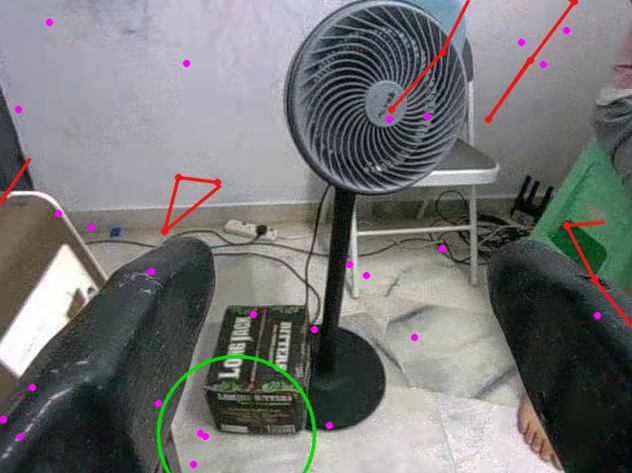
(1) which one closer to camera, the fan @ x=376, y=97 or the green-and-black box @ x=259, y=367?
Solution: the fan
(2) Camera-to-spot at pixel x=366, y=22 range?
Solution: 55.7 cm
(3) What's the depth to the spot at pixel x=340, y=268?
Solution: 85.4 cm
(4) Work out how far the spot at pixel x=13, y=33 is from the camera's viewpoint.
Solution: 107.9 cm
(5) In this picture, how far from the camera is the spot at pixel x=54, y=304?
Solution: 26.5 cm
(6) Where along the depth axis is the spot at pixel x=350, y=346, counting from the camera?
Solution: 106.6 cm
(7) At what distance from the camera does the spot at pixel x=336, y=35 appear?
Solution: 55.0 cm
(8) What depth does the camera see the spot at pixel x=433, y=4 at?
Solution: 119.0 cm
